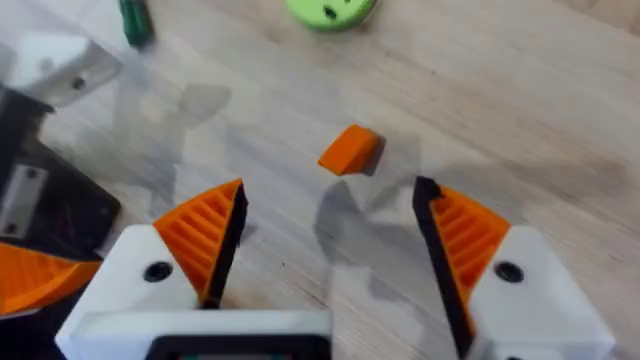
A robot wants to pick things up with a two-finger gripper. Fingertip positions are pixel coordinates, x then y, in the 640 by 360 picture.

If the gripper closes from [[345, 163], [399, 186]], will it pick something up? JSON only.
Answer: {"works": false, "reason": "finger_hits_object"}

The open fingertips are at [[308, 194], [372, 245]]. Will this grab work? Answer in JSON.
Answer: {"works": false, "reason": "misses"}

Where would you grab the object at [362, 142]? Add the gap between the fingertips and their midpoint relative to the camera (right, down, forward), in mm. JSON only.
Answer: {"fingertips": [[304, 147], [383, 171]], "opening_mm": 67, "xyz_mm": [15, -12, 291]}

